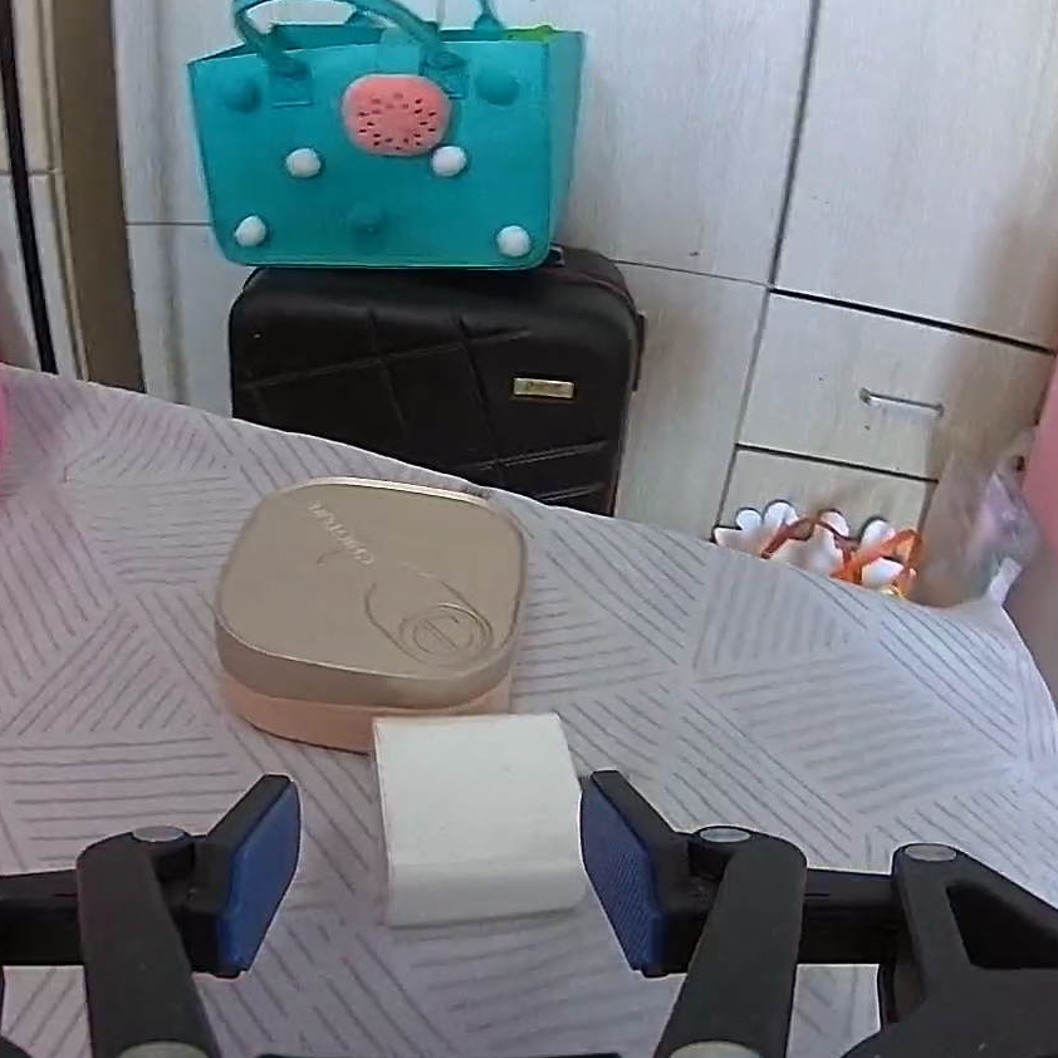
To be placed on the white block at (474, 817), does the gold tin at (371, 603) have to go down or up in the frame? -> down
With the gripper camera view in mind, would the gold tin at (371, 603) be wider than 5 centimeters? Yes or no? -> Yes.
